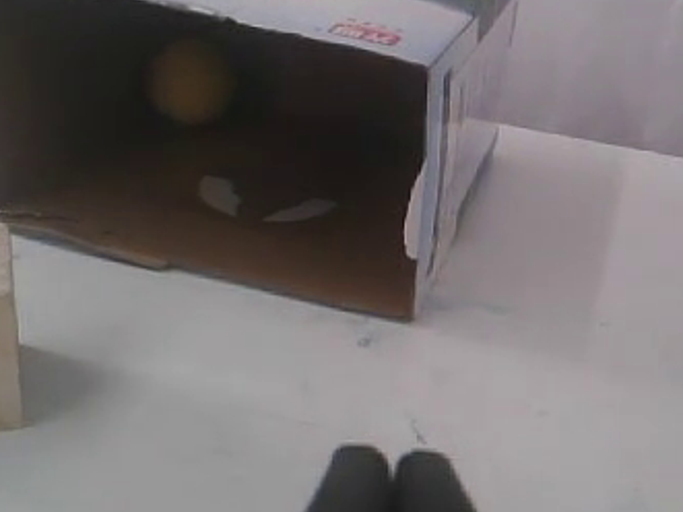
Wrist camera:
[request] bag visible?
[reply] Nope.
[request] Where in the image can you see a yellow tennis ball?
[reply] <190, 79>
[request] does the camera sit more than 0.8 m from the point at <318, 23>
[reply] Nope.
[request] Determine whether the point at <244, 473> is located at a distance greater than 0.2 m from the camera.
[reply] Yep.
